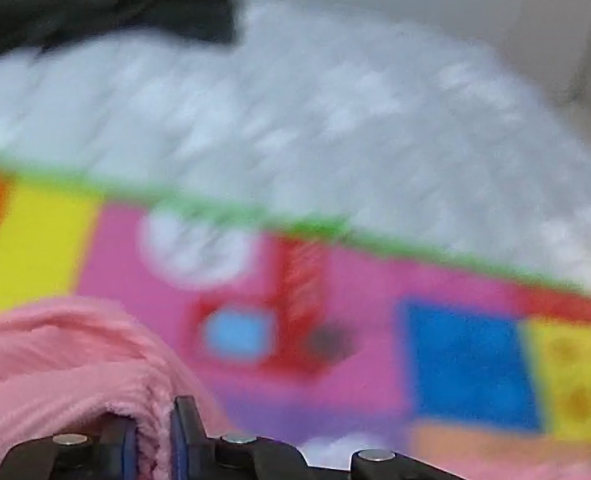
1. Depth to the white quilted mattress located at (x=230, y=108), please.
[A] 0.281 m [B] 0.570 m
B
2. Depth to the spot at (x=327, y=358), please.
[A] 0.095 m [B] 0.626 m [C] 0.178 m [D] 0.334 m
D
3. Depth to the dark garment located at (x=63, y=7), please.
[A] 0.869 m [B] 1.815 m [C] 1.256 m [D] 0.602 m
D
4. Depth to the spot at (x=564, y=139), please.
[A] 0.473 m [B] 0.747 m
B
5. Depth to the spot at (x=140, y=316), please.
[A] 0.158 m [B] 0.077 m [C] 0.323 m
C
